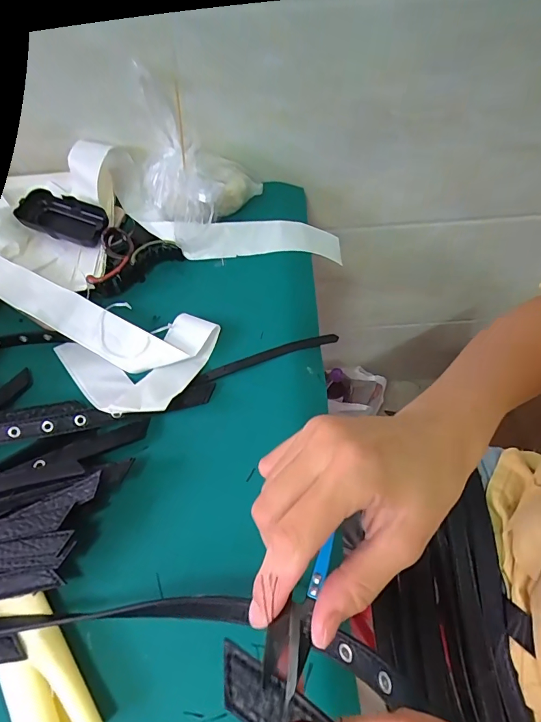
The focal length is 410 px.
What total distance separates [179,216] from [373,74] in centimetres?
25.7

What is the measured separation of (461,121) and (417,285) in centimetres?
34.3

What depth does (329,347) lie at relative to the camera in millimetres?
1013

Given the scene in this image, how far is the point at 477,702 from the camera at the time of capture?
36.6cm

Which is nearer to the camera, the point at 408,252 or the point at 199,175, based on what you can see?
the point at 199,175

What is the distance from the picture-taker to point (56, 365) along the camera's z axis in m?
0.436

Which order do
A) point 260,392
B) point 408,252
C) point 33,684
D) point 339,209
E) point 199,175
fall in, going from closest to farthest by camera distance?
point 33,684, point 260,392, point 199,175, point 339,209, point 408,252

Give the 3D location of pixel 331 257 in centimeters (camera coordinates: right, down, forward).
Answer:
(8.2, -13.8, 54.2)

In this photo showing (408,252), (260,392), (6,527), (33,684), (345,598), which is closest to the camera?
(345,598)

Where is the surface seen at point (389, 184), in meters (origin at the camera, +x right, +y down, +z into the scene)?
(0.171, -0.254, 0.587)

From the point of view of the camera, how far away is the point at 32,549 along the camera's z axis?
1.055 feet

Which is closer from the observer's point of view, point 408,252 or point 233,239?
point 233,239

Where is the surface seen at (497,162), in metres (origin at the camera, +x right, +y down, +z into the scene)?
(0.308, -0.269, 0.555)

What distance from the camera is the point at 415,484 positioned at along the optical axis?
0.604 feet

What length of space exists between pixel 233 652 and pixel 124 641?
208mm

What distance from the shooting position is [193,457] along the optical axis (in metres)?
0.395

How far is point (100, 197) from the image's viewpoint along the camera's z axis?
51.3 centimetres

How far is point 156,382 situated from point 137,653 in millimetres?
222

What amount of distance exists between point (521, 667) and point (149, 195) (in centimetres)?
61.4

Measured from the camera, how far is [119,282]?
0.478 m

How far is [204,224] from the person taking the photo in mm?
492

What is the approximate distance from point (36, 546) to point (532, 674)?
41.6cm

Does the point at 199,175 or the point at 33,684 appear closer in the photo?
the point at 33,684
